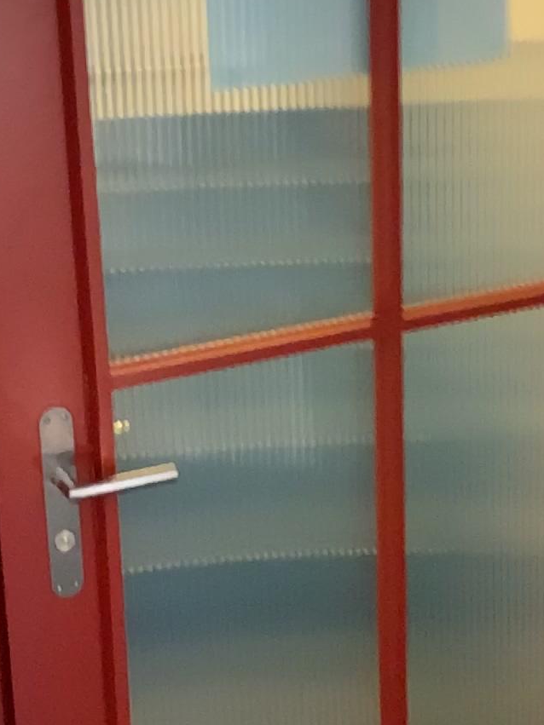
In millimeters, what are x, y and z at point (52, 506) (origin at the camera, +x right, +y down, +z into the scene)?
(-249, 163, 1539)

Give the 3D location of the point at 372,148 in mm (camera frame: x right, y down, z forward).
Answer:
(118, -251, 1586)

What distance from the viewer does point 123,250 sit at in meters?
1.53

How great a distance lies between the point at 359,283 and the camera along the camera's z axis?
5.41ft

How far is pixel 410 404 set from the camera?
1.78m

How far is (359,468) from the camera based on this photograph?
172 cm

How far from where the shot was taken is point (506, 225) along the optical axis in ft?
5.82

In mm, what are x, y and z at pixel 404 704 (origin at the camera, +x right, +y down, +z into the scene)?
(178, 464, 1900)

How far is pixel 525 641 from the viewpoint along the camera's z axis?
1990 mm

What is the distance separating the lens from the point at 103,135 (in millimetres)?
1499

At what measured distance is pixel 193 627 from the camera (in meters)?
1.72

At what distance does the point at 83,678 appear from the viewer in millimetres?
1613
